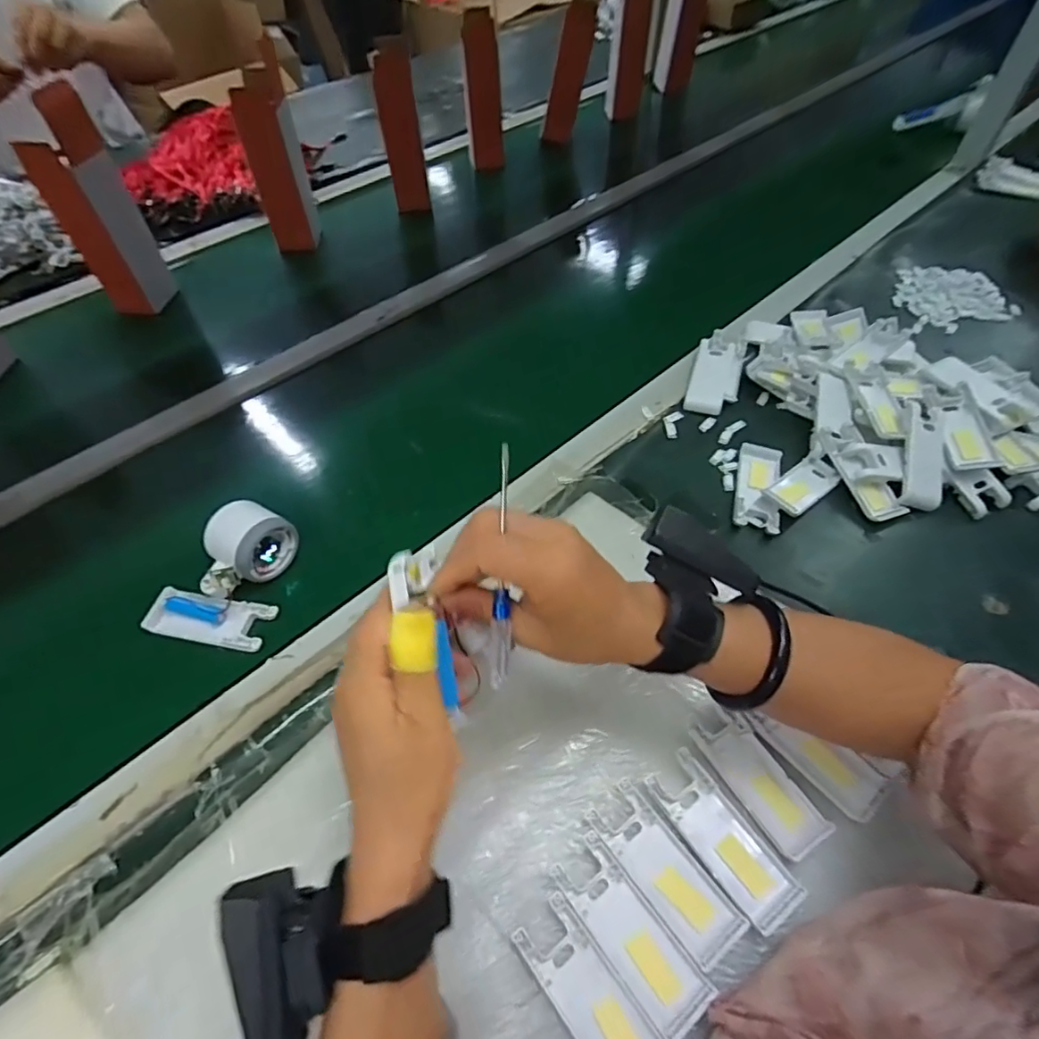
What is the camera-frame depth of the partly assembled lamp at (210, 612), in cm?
48.2
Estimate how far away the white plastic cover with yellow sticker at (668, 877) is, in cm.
36.4
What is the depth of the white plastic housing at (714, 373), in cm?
64.4
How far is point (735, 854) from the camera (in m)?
0.37
